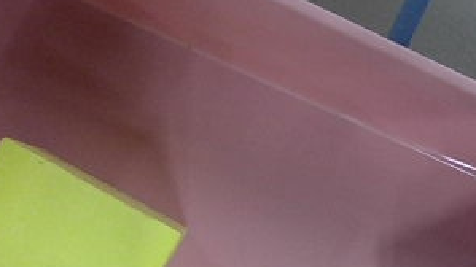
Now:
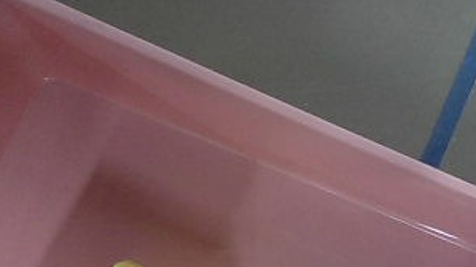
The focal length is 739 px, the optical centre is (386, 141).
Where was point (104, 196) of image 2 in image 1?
[19, 79]
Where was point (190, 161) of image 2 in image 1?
[116, 45]
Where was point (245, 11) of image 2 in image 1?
out of view
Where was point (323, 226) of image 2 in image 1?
[266, 123]
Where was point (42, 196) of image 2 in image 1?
out of view
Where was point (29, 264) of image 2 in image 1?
out of view
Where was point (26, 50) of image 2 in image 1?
out of view
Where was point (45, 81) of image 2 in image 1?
out of view
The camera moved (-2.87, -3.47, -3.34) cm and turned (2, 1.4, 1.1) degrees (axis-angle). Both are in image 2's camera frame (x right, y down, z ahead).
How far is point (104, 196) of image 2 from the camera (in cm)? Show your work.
Match in image 1: (19, 79)
Lens distortion: small
Without the rotation = (19, 79) rotated by (-2, -1.4, -1.1) degrees = (-4, 112)
Parallax in x = -4 - 104 = -108 px
Pixels from centre = -4 - 386 = -390 px
Depth = (focal length * move right - pixels from centre * move ahead) / parallax = (739 * (-2.87) - (-390) * (-3.34)) / (-108) = (-2120.93 - 1302.6) / (-108) = -3423.53 / (-108) = 31.7 cm
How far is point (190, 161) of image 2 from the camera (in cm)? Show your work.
Match in image 1: (116, 45)
Lens distortion: small
Without the rotation = (116, 45) rotated by (-2, -1.4, -1.1) degrees = (95, 76)
Parallax in x = 95 - 190 = -95 px
Pixels from centre = 95 - 386 = -291 px
Depth = (focal length * move right - pixels from centre * move ahead) / parallax = (739 * (-2.87) - (-291) * (-3.34)) / (-95) = (-2120.93 - 971.94) / (-95) = -3092.87 / (-95) = 32.6 cm
